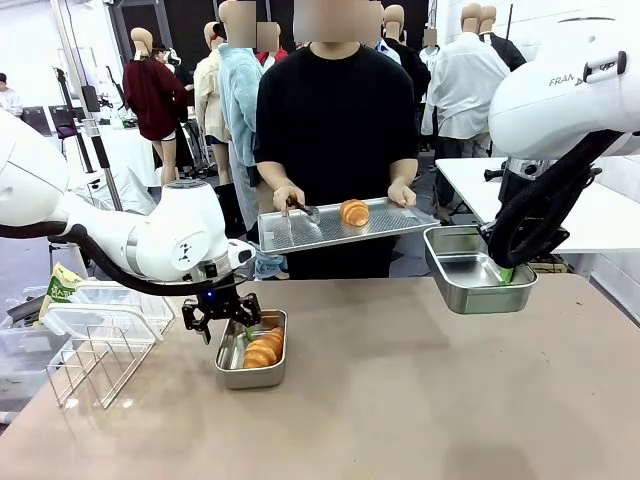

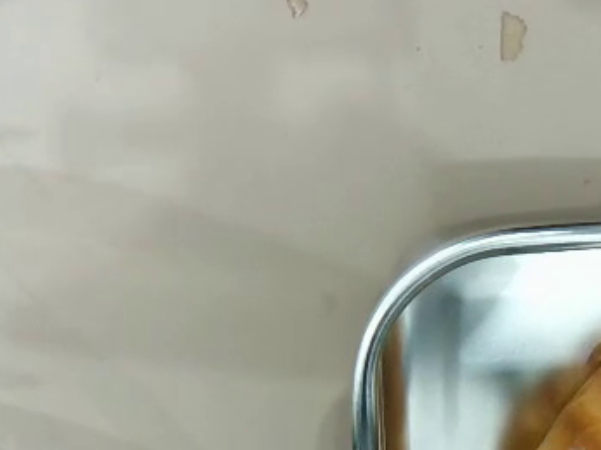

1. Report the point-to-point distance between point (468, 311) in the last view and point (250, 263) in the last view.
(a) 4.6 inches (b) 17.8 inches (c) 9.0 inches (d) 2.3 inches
d
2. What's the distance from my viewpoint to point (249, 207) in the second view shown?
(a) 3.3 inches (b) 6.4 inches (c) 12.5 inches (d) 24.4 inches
b
